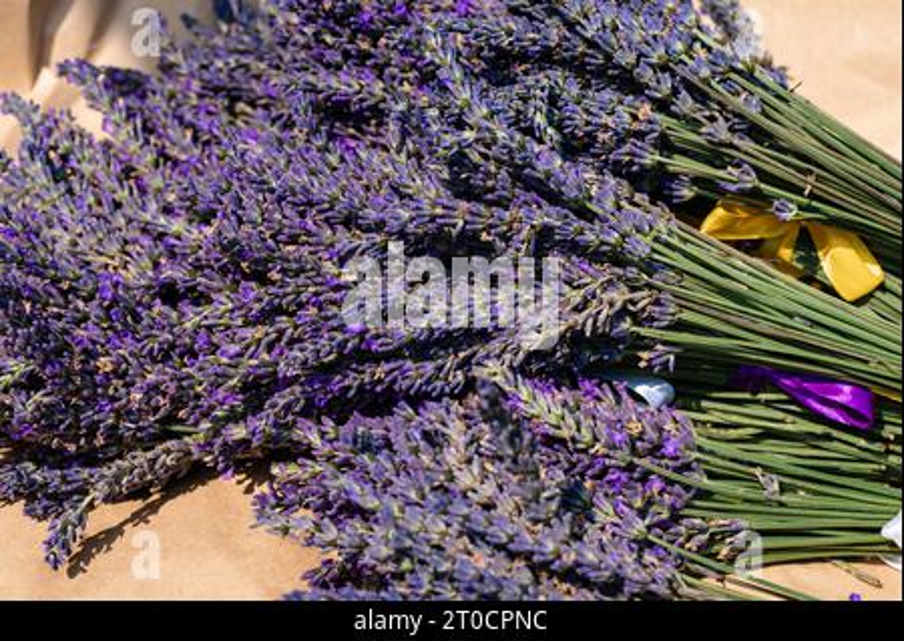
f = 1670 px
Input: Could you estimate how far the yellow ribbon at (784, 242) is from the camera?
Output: 25.5 in
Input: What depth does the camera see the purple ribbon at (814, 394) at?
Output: 24.8 in
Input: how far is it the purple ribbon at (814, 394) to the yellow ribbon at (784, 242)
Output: 2.4 in
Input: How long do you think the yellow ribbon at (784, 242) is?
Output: 2.8 in
